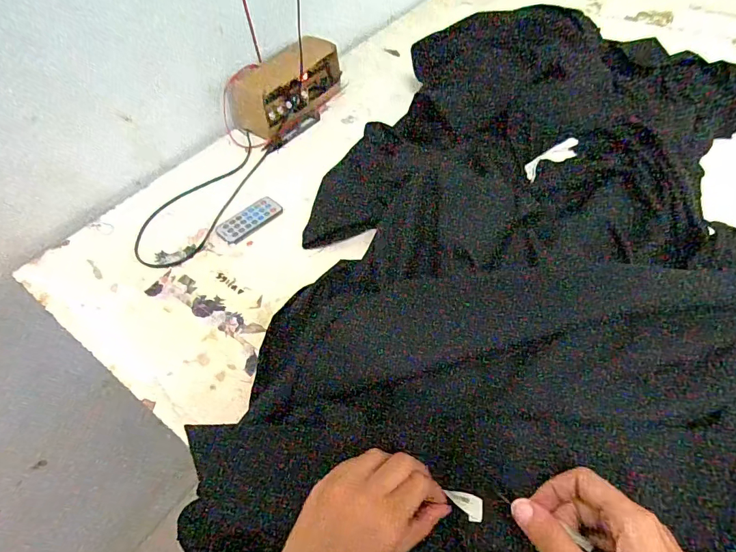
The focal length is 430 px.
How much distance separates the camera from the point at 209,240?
0.544m

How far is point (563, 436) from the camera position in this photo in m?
0.353

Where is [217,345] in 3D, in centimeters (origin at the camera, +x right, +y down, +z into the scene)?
(-15.8, 7.3, 45.5)

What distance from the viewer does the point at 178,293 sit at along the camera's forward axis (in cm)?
49.6

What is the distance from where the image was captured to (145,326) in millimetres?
474

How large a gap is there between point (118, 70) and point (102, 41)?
0.116ft

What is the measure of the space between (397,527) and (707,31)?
97.1 centimetres

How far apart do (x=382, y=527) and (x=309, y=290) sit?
0.751 ft

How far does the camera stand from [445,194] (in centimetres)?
49.1

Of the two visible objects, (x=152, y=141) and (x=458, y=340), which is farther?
(x=152, y=141)

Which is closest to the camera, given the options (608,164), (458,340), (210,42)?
(458,340)

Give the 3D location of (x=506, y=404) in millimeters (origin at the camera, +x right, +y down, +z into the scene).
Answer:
(121, 112, 380)

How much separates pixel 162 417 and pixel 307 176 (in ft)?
1.189

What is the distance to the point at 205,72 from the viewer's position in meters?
0.635

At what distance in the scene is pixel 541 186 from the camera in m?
0.470

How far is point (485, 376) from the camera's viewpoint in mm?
394

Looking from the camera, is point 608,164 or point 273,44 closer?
point 608,164

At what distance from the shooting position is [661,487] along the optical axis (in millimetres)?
315

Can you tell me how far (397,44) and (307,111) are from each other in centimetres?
26.7

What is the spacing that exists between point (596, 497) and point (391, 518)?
0.431ft

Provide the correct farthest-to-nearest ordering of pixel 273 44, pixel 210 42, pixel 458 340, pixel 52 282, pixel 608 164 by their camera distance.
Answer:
pixel 273 44
pixel 210 42
pixel 52 282
pixel 608 164
pixel 458 340

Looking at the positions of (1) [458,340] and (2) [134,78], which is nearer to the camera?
(1) [458,340]

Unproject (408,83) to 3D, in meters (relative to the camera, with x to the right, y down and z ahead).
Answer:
(0.069, -0.329, 0.743)
